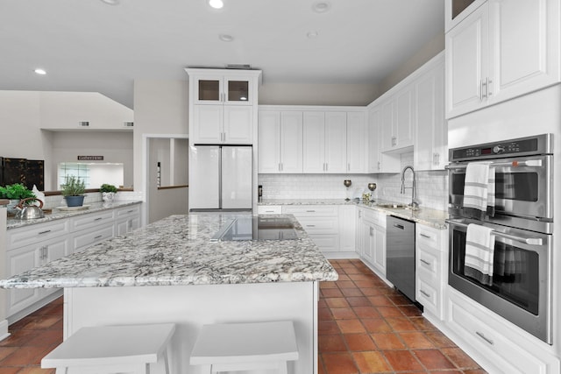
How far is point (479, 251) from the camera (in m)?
1.72
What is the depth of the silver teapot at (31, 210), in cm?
267.2
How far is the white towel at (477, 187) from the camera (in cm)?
173.6
